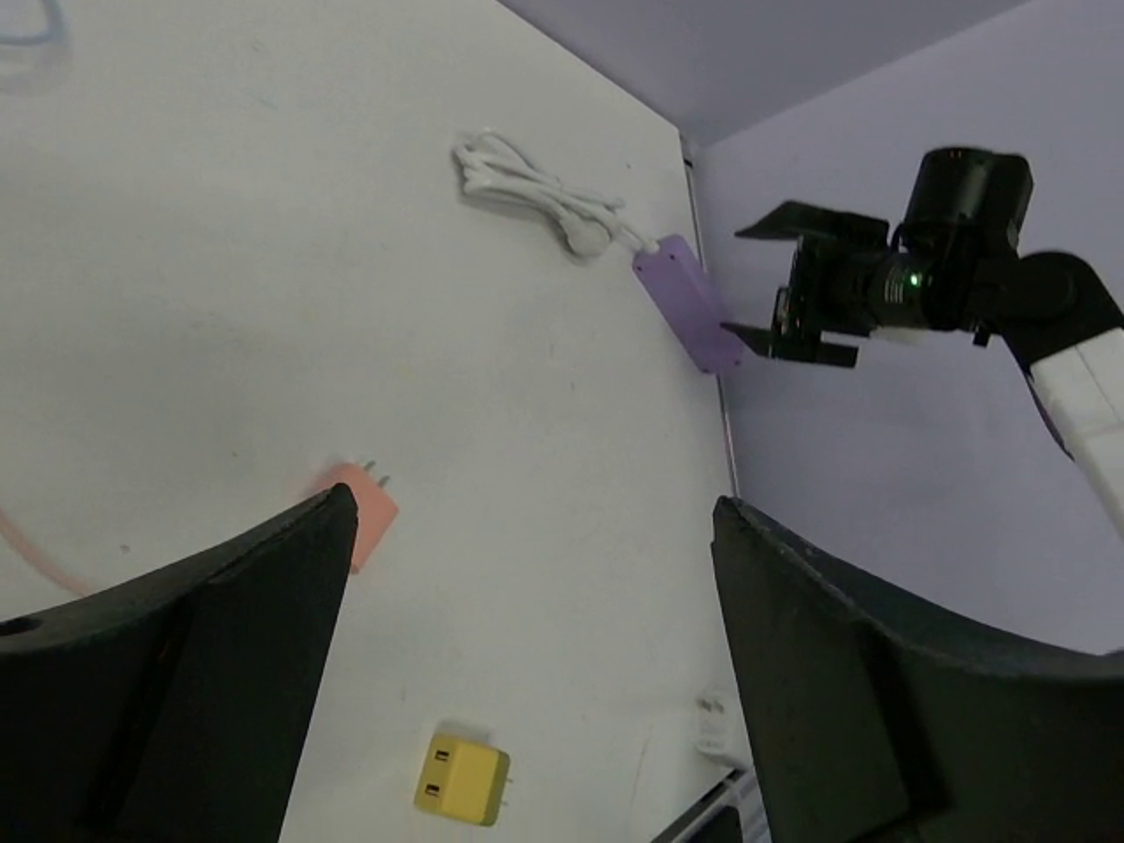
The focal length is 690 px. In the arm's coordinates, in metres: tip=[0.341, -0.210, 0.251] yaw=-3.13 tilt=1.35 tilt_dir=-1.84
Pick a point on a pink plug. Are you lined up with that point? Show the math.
Pink plug: at (376, 504)
Going straight down, the gripper lands at: (113, 576)
Offset right in the image ≈ 0.110 m
Offset up in the image ≈ 0.049 m
Image right, in the arm's axes = (cos(yaw), sin(yaw)) = (cos(-3.13), sin(-3.13)) = (-1.000, -0.012)
Image up, in the arm's axes = (-sin(yaw), cos(yaw)) = (0.012, -1.000)
Move = offset right × image right + offset up × image up = 0.110 × (-1.000, -0.012) + 0.049 × (0.012, -1.000) = (-0.109, -0.050) m
New position = tip + move = (0.341, -0.210) + (-0.109, -0.050) = (0.232, -0.260) m
Distance to move = √((-0.109)² + (-0.050)²) = 0.120 m
Lined up (within 0.02 m)? 0.120 ≥ 0.02, so no
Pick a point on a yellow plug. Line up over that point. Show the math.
Yellow plug: at (462, 780)
Going straight down, the gripper lands at: (113, 576)
Offset right in the image ≈ 0.192 m
Offset up in the image ≈ -0.094 m
Image right, in the arm's axes = (cos(yaw), sin(yaw)) = (cos(-3.13), sin(-3.13)) = (-1.000, -0.012)
Image up, in the arm's axes = (-sin(yaw), cos(yaw)) = (0.012, -1.000)
Move = offset right × image right + offset up × image up = 0.192 × (-1.000, -0.012) + (-0.094) × (0.012, -1.000) = (-0.193, 0.092) m
New position = tip + move = (0.341, -0.210) + (-0.193, 0.092) = (0.148, -0.118) m
Distance to move = √((-0.193)² + 0.092²) = 0.214 m
Already lined up (within 0.02 m)? 0.214 ≥ 0.02, so no
